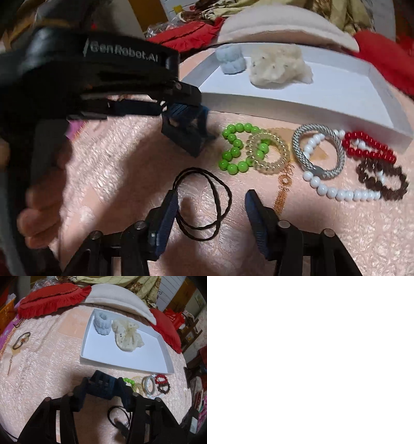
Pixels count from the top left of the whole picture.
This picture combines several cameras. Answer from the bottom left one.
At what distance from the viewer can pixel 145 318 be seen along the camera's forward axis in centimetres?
38.2

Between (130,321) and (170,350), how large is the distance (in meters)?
0.333

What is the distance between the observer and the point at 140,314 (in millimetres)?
305

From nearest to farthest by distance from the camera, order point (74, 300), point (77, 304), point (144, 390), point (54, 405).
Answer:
1. point (54, 405)
2. point (144, 390)
3. point (74, 300)
4. point (77, 304)

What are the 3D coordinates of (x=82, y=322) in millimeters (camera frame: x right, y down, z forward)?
(-65, -126, 236)

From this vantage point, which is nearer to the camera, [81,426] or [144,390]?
[81,426]

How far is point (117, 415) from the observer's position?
5.53 inches

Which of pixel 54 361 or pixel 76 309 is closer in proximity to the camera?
pixel 54 361

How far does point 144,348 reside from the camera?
10.09 inches

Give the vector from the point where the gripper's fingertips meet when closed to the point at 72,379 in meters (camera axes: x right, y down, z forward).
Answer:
(-0.061, 0.005, 0.022)

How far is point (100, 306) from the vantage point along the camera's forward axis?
0.319 meters

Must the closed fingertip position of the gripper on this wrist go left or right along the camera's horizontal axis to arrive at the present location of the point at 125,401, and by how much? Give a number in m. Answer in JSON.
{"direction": "right", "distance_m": 0.025}

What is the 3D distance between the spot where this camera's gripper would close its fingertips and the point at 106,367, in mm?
54

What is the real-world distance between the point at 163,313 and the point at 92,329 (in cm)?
61.8

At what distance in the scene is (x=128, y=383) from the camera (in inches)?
7.17

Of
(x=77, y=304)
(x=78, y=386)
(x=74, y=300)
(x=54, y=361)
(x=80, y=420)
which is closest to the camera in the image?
(x=78, y=386)

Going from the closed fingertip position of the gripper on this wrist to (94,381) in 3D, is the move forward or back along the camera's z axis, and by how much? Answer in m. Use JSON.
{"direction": "back", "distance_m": 0.023}

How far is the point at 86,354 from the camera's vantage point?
18.7 centimetres

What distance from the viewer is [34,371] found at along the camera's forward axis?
0.432 ft

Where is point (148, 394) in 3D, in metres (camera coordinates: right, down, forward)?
(0.125, 0.092, 0.175)

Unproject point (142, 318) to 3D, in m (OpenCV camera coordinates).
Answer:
(0.241, -0.249, 0.386)

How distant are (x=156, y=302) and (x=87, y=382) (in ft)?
4.351

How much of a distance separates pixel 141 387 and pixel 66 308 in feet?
1.214

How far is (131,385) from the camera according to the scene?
18.1cm

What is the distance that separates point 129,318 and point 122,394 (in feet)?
0.941

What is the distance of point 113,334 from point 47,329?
0.210 m

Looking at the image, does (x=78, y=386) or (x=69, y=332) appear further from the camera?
(x=69, y=332)
